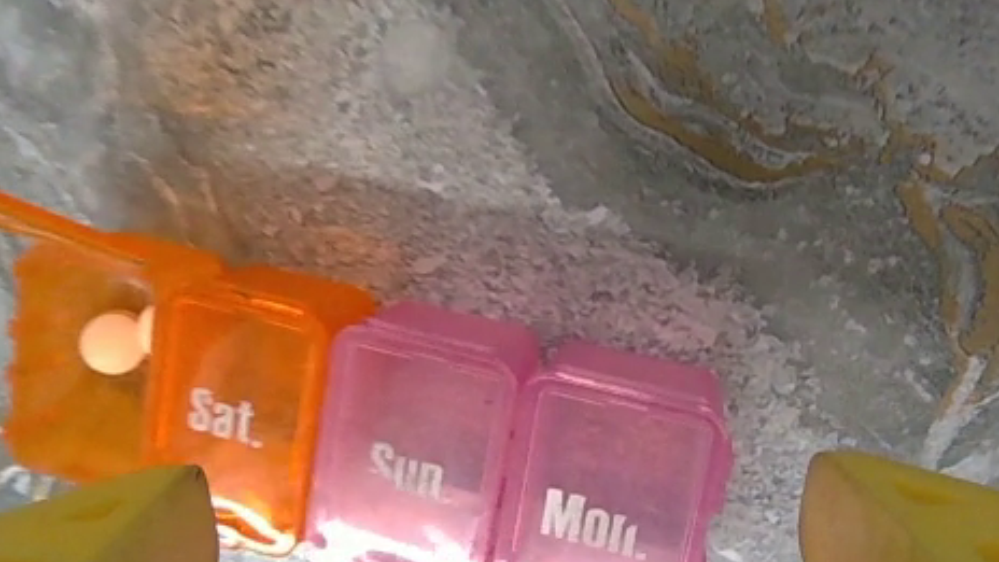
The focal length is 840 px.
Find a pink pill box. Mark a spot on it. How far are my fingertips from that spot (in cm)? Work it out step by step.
Where the fingertips would meet: at (507, 500), depth: about 9.3 cm
Pink pill box: at (425, 384), depth: about 11.9 cm
Forward = object depth - fingertip depth = 11.9 - 9.3 = 2.6 cm
Right of the fingertips: about -1.1 cm
Down from the fingertips: about -0.7 cm
Straight-line distance = sqrt(forward^2 + right^2 + down^2) = sqrt(2.6^2 + (-1.1)^2 + (-0.7)^2) = 2.9 cm
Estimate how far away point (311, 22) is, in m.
0.143
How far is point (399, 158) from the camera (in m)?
0.141
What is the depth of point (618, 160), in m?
0.132
